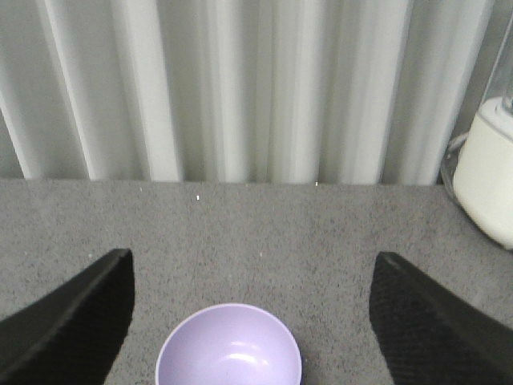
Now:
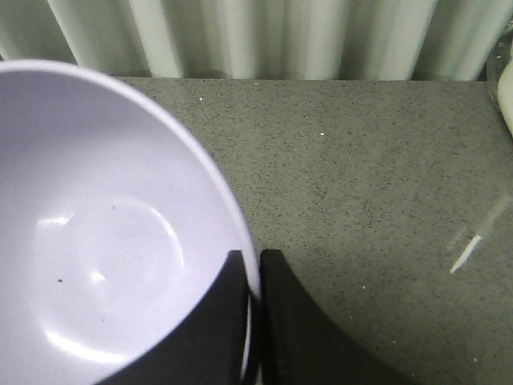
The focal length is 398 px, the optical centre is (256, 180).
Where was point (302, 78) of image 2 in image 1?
[286, 181]
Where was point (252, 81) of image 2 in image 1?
[243, 183]
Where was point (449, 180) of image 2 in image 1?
[424, 259]
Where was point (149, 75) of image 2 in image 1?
[149, 178]
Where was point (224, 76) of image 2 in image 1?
[217, 179]
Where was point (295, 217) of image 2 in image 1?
[287, 290]
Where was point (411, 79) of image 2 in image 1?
[379, 184]
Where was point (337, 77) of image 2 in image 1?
[316, 181]
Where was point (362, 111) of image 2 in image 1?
[341, 206]
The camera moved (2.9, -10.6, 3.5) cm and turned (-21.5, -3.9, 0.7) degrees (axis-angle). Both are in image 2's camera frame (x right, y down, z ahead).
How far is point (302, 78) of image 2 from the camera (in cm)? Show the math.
Same point in image 1: (286, 181)
Lens distortion: small
Without the rotation = (286, 181) rotated by (21.5, 3.9, -0.7) degrees = (316, 23)
Disparity in y = 23 - 78 = -55 px
Pixels from centre = 23 - 180 = -157 px
Depth = (focal length × move down - pixels from centre × move ahead) / disparity = (398 × (-10.6) - (-157) × 3.5) / (-55) = (-4218.8 - (-549.5)) / (-55) = -3669.3 / (-55) = 66.7 cm
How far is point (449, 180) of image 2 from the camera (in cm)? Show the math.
Same point in image 1: (424, 259)
Lens distortion: small
Without the rotation = (424, 259) rotated by (21.5, 3.9, -0.7) degrees = (457, 106)
Disparity in y = 106 - 180 = -74 px
Pixels from centre = 106 - 180 = -74 px
Depth = (focal length × move down - pixels from centre × move ahead) / disparity = (398 × (-10.6) - (-74) × 3.5) / (-74) = (-4218.8 - (-259)) / (-74) = -3959.8 / (-74) = 53.5 cm
